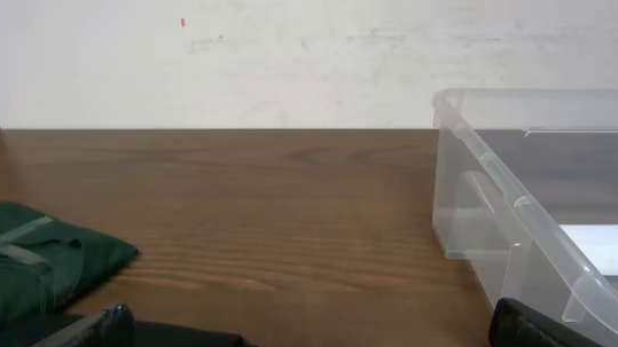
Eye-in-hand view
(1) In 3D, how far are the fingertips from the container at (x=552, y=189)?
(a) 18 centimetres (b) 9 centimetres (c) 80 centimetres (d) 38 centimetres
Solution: (d)
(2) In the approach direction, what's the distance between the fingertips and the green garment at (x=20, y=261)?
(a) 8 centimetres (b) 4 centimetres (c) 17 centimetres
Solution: (c)
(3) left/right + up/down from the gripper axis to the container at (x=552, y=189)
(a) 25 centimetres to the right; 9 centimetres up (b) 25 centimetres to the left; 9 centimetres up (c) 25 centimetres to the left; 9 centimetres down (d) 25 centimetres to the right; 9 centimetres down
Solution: (d)
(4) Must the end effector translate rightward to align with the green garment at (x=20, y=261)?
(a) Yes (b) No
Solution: (b)
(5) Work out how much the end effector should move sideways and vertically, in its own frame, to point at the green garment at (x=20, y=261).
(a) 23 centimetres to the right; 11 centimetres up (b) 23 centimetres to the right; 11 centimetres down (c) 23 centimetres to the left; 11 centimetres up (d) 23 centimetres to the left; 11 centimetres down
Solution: (d)
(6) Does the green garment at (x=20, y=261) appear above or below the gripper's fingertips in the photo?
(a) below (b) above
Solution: (b)
